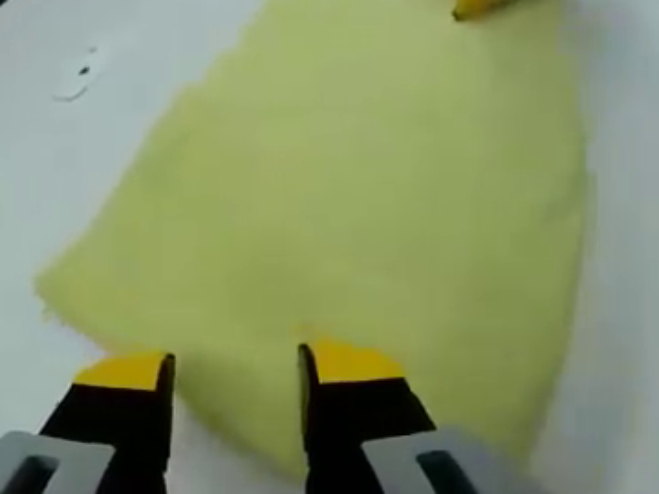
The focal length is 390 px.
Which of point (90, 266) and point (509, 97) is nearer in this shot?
point (90, 266)

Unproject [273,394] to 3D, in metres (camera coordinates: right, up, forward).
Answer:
(-0.017, -0.051, 0.127)

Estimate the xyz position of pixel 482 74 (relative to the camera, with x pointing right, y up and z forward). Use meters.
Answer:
(0.089, 0.089, 0.189)

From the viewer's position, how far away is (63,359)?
140 mm

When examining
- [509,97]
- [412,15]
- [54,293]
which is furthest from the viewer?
[412,15]

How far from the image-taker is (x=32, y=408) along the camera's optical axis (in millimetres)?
128

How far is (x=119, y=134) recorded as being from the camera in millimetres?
204

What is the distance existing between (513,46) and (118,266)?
0.820 feet

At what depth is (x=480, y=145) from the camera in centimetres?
16.7

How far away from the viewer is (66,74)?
10.00 inches

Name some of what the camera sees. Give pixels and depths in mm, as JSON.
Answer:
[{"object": "pale yellow garment", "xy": [363, 172], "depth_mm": 167}]

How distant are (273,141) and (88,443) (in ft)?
0.506

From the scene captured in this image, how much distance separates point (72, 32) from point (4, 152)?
0.608 ft

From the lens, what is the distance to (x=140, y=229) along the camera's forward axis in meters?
0.165

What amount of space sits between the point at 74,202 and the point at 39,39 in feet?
1.031

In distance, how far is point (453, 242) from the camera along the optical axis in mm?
146

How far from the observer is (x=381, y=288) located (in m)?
0.141

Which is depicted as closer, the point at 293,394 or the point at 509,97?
the point at 293,394
